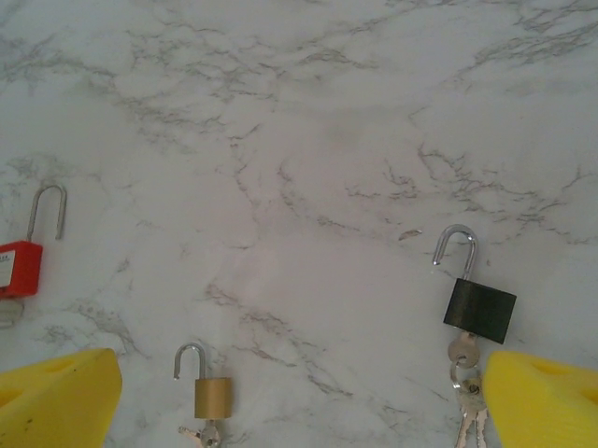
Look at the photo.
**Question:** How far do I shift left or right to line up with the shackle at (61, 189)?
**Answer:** Left 22.7 cm.

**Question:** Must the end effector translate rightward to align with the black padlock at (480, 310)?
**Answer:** Yes.

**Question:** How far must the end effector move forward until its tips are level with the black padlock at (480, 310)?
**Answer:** Approx. 9.8 cm.

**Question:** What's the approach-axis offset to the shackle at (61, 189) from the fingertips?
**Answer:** Approx. 25.4 cm.

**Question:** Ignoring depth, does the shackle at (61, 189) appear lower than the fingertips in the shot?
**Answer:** No.

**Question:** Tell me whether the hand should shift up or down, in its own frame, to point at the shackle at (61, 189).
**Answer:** Down.

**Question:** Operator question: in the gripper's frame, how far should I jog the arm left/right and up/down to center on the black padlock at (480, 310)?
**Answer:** Right 10.0 cm and down 5.6 cm.

